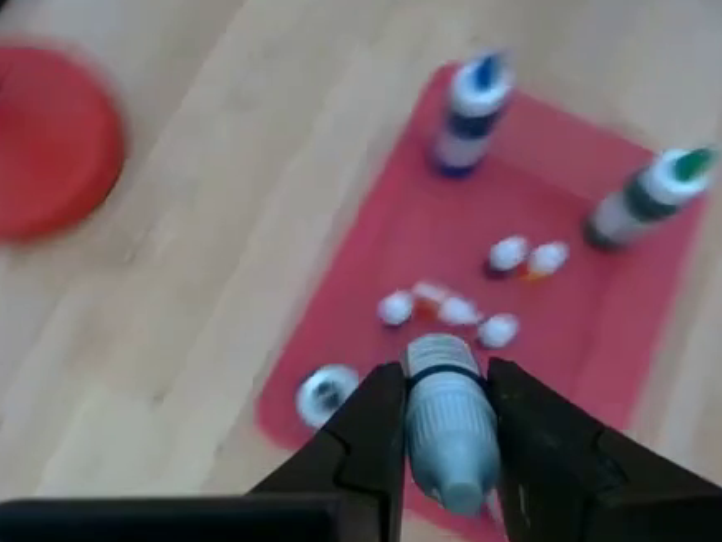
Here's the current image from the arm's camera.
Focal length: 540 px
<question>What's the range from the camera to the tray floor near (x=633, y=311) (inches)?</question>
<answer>14.3</answer>
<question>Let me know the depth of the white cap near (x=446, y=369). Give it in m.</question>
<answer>0.098</answer>
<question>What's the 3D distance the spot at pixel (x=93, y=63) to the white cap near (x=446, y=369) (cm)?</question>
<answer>41.1</answer>
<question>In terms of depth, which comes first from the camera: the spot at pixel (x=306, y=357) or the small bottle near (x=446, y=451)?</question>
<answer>small bottle near (x=446, y=451)</answer>
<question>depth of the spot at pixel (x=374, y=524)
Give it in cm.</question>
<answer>5.4</answer>
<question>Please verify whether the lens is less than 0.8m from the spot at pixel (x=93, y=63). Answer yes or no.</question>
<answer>Yes.</answer>
